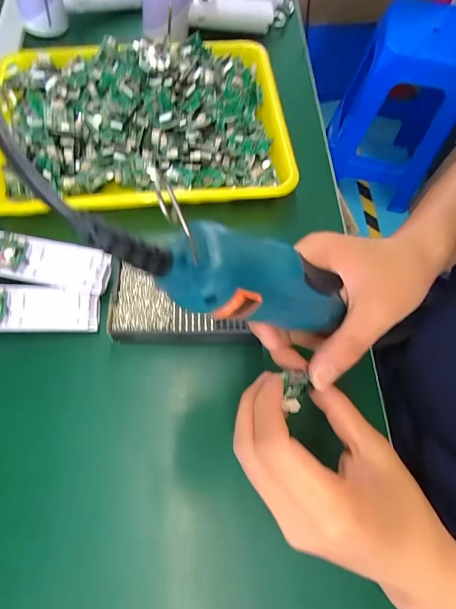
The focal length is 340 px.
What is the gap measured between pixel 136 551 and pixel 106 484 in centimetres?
10.1

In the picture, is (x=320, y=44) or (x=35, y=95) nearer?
(x=35, y=95)

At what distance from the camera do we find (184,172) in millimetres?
386

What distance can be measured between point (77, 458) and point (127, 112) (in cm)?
46.4

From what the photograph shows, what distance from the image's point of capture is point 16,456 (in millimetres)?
453

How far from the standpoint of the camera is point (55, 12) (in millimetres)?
471

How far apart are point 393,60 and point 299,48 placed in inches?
25.18

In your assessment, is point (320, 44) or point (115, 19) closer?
point (115, 19)

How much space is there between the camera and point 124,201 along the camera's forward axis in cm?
35.9

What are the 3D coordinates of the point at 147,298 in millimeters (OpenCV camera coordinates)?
(-77, -3, 317)

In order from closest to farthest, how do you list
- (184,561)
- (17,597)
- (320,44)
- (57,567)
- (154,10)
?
1. (17,597)
2. (57,567)
3. (184,561)
4. (154,10)
5. (320,44)

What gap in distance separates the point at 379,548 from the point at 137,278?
268mm

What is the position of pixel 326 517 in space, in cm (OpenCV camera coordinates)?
(4.7, 10.3, 16.0)

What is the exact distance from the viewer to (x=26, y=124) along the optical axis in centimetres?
34.5

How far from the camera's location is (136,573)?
0.400 metres

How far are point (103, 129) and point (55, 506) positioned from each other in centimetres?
48.2

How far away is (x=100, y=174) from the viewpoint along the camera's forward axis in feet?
1.222

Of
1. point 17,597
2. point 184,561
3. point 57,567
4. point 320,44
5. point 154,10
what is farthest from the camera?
point 320,44

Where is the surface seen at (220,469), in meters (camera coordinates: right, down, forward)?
(-0.015, 0.266, 0.525)

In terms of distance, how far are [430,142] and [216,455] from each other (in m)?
1.112

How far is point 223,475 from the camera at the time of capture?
0.519 meters

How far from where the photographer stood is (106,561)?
0.403m

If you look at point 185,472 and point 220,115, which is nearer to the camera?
point 220,115
